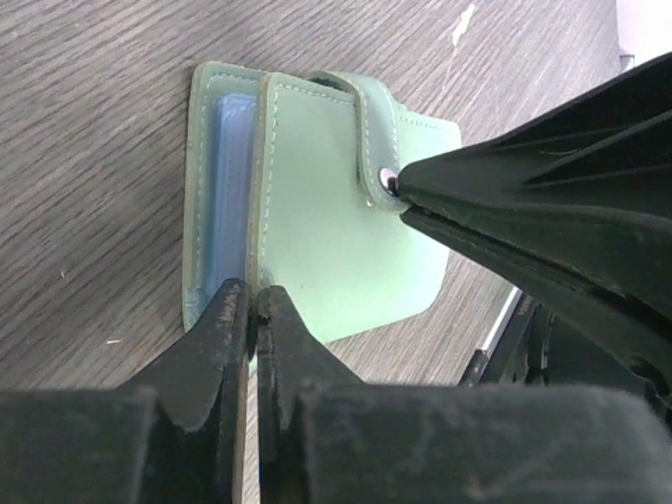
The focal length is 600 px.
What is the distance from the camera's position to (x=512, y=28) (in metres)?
0.322

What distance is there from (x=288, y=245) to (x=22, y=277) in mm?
63

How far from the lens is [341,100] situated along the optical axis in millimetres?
160

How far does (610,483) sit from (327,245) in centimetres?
13.2

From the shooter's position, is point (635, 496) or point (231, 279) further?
point (231, 279)

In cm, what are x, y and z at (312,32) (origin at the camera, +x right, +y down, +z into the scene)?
(-0.8, -6.8, 18.5)

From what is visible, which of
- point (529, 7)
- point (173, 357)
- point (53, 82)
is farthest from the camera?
point (529, 7)

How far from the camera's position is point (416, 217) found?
0.172 m

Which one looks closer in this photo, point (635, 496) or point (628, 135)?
point (635, 496)

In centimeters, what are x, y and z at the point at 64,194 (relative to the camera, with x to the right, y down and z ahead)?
(-5.8, -1.2, 12.1)

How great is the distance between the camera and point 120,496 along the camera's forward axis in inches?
1.19

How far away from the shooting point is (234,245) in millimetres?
148

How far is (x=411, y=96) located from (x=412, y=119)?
0.165ft

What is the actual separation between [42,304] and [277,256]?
55 millimetres

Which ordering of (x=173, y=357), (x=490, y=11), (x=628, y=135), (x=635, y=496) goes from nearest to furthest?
(x=635, y=496), (x=173, y=357), (x=628, y=135), (x=490, y=11)

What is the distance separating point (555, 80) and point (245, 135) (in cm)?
29.9

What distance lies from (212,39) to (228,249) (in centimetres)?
5.5

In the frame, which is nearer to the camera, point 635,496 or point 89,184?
point 635,496

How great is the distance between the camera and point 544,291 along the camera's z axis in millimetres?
143

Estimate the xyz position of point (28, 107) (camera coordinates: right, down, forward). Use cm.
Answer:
(-6.1, -2.9, 11.2)

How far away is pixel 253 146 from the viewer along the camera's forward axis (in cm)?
13.9

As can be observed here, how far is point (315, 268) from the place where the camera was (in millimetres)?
161

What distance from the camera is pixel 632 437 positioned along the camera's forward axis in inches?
1.38
